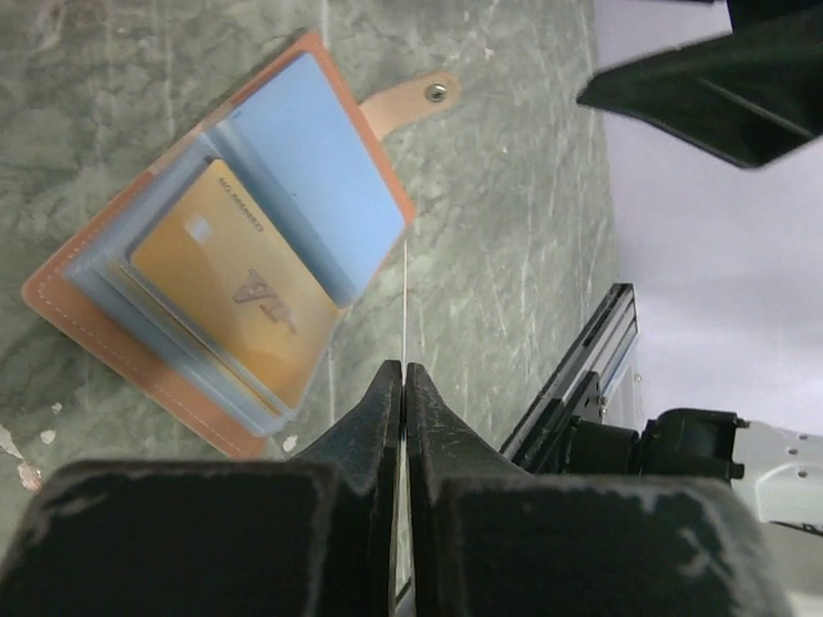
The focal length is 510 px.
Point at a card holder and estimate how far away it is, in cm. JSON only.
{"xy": [210, 283], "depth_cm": 17.2}
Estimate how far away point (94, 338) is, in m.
0.154
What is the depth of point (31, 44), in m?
0.145
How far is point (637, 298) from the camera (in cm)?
69.5
